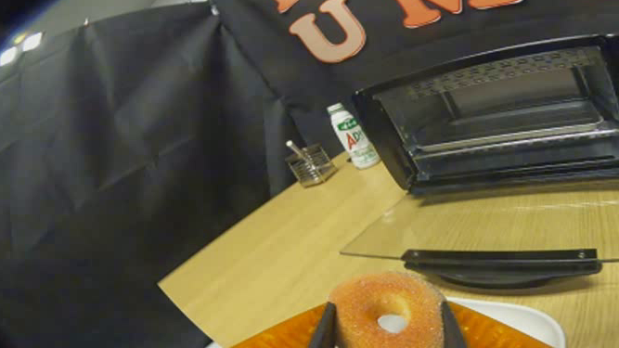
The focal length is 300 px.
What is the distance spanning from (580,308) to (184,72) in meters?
1.38

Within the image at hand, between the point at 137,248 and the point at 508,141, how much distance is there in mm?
1073

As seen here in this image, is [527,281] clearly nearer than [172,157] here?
Yes

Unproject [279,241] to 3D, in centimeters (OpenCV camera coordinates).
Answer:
(-6.0, 14.4, 56.1)

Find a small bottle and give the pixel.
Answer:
(354, 136)

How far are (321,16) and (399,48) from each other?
34.6 cm

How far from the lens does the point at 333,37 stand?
1028 millimetres

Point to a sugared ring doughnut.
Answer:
(389, 320)

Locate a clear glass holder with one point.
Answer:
(311, 164)

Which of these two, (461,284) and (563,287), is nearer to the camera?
(563,287)

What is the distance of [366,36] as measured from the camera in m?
0.94

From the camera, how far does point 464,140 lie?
35.0 cm

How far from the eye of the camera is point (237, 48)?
51.09 inches

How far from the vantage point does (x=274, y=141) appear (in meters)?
1.35

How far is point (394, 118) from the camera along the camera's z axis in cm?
38.0

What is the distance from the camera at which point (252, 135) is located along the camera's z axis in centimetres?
130.4

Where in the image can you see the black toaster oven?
(530, 110)

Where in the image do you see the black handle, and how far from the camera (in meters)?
(502, 262), 0.162 meters

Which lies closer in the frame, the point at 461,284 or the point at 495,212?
the point at 461,284

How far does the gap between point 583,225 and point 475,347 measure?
0.705 feet

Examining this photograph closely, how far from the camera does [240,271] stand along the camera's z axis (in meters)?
0.52

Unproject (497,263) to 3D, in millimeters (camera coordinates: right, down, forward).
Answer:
(122, 67, 164)
